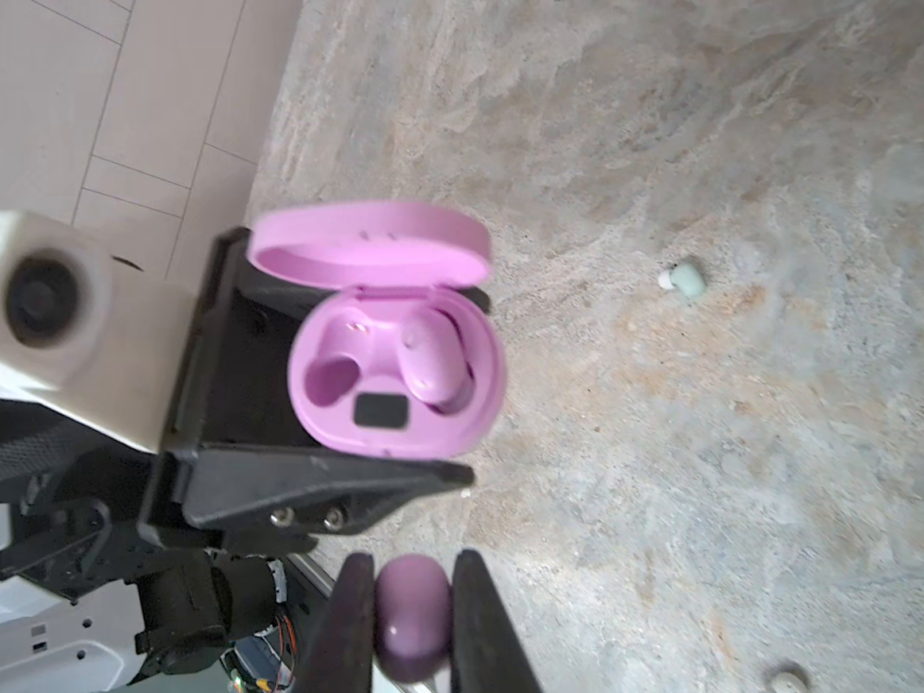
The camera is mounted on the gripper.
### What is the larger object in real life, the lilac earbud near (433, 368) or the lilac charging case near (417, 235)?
The lilac charging case

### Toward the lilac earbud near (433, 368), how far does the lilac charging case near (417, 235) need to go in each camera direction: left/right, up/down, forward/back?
0.004m to the right, 0.027m down, 0.018m forward

